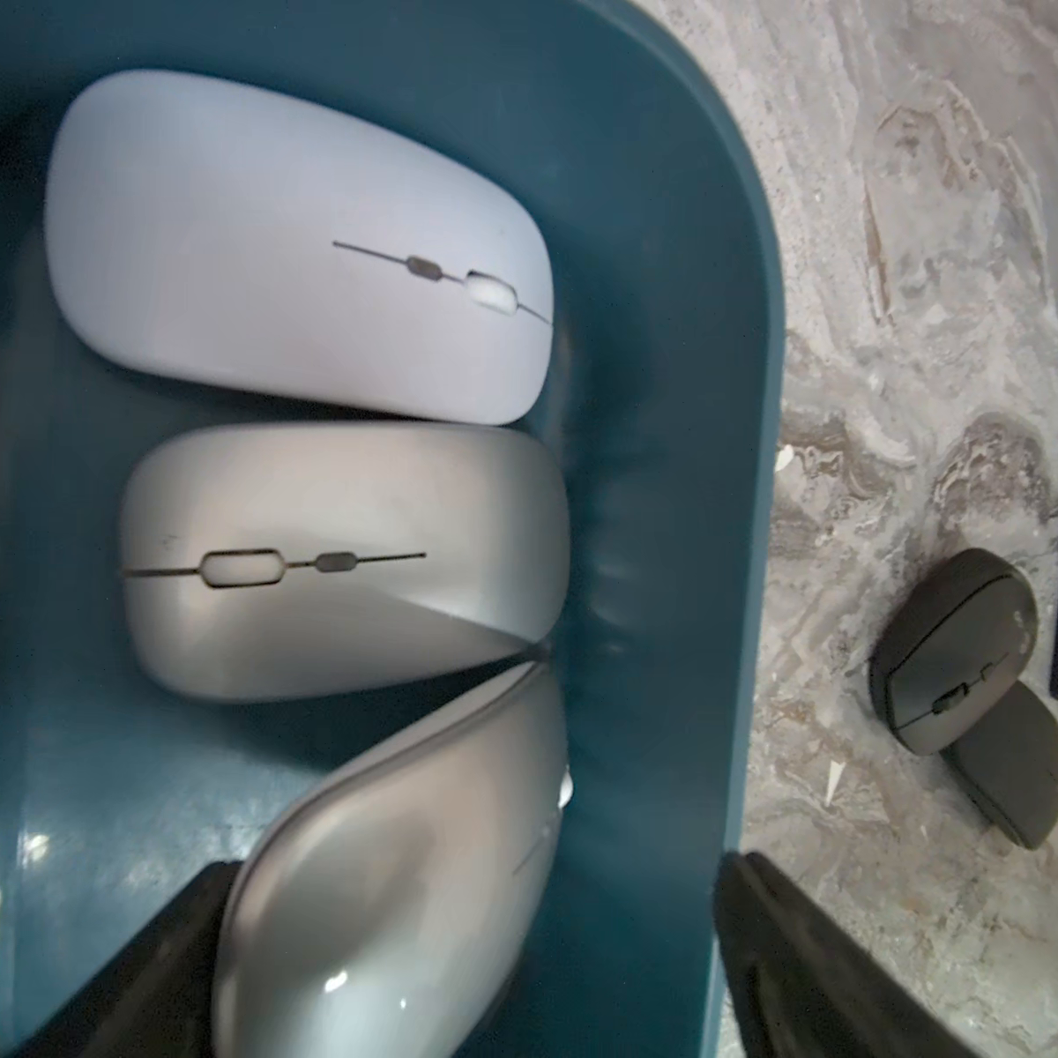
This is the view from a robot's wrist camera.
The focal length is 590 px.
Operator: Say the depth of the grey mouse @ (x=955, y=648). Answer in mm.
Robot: 245 mm
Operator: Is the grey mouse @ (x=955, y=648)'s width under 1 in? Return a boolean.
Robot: false
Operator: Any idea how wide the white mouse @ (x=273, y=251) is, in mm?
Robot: 56 mm
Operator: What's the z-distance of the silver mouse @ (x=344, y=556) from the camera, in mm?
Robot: 127 mm
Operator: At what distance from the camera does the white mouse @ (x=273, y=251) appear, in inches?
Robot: 4.6 in
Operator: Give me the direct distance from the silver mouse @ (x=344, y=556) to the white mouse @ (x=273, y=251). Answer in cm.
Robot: 5.9 cm
